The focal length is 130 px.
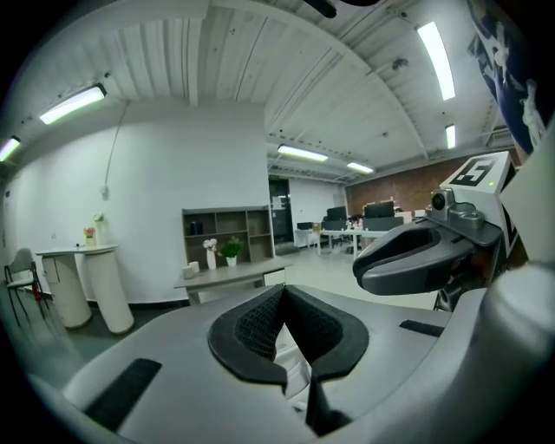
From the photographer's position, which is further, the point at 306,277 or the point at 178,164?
the point at 306,277

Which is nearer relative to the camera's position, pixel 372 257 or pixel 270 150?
pixel 372 257

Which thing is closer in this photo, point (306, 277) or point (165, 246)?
point (165, 246)

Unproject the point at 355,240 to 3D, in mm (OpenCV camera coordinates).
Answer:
(1629, 415, 2539)

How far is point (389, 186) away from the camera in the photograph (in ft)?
12.754

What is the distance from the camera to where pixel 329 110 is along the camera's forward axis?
1754 millimetres

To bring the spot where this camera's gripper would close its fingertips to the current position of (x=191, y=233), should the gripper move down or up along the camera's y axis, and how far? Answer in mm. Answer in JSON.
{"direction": "down", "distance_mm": 67}

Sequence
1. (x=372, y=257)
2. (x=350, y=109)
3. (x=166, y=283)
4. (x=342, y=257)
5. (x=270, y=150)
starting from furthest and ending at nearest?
1. (x=342, y=257)
2. (x=270, y=150)
3. (x=350, y=109)
4. (x=166, y=283)
5. (x=372, y=257)

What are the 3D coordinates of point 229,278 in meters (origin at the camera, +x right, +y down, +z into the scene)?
(-0.388, 0.448, 0.930)

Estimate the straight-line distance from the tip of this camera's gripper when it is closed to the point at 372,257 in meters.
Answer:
0.093

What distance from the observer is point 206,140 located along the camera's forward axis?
128.2 cm

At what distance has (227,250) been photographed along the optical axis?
3.825 ft

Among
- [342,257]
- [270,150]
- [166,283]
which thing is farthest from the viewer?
[342,257]

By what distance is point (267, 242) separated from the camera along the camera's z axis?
5.034 ft

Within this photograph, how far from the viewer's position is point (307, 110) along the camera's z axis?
178.2 centimetres

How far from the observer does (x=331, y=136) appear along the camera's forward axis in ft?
8.267

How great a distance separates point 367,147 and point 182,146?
13.201 ft

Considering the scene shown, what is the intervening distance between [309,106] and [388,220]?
2.340 metres

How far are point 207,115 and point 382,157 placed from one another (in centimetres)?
469.0

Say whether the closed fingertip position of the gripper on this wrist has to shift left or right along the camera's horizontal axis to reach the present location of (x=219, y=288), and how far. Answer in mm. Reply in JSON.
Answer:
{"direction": "left", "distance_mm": 477}

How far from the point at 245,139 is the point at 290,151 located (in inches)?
43.95

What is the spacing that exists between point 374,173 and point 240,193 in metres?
5.226

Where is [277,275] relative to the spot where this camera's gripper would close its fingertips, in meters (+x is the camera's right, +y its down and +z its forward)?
(-0.022, 0.438, 1.021)

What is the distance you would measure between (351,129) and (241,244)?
9.950 feet

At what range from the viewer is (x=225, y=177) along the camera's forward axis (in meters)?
1.370

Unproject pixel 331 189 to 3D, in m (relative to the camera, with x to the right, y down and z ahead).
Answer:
(2.340, -1.426, 5.541)

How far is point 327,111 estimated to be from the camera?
1780mm
